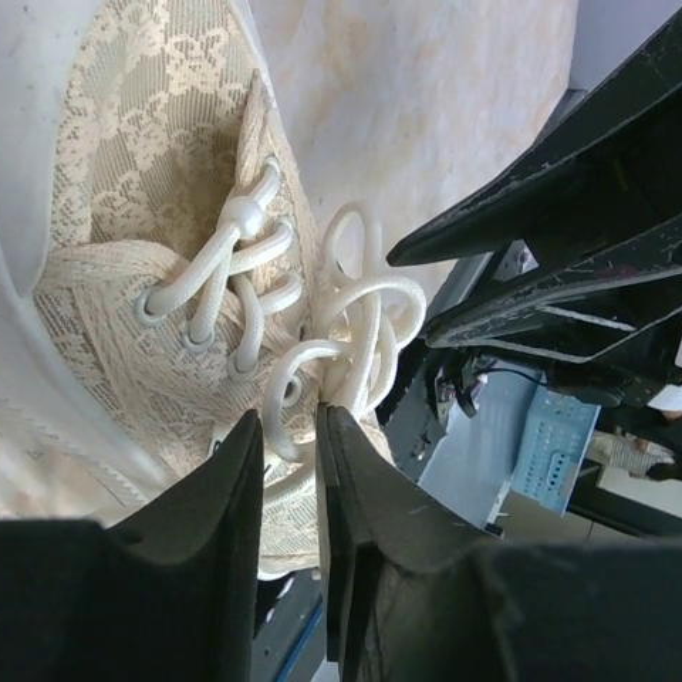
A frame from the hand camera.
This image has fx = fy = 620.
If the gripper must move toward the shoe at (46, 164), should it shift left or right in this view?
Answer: left
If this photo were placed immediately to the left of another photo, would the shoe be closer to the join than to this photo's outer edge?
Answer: no
